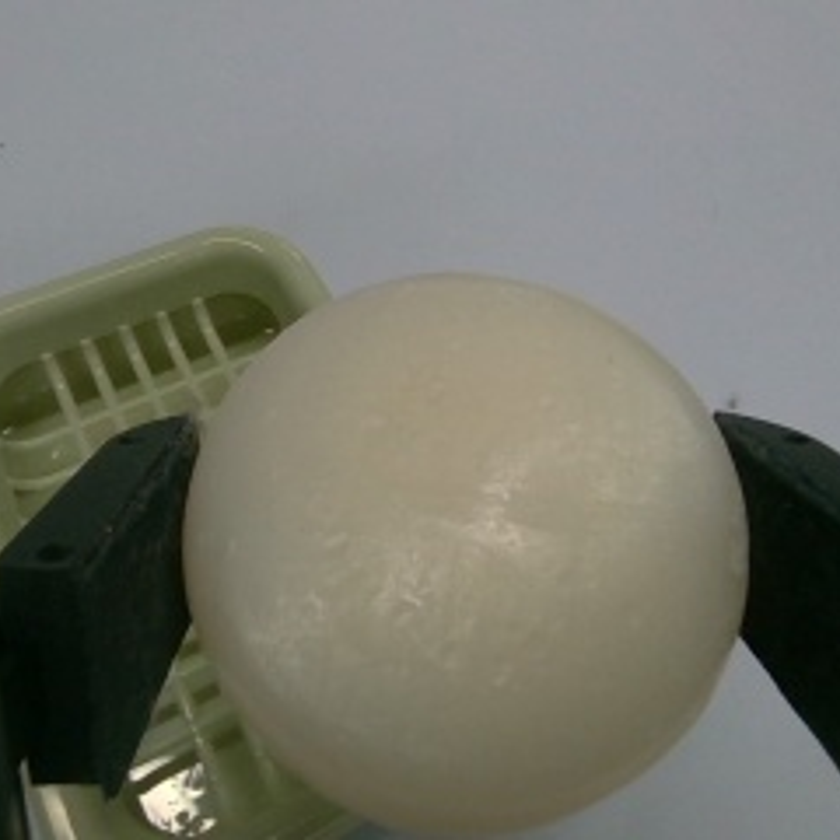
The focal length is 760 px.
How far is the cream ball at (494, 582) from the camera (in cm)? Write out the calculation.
True size ≈ 5.9 cm
Opposite edges: (264, 351), (662, 750)
Size in pixels = √((662 - 264)² + (750 - 351)²) = 564 px
Distance from the camera = focal length × true size / size in pixels = 760 × 5.9 / 564 = 8.0 cm
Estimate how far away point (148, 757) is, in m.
0.134
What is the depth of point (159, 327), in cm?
17.4
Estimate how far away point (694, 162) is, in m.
0.240
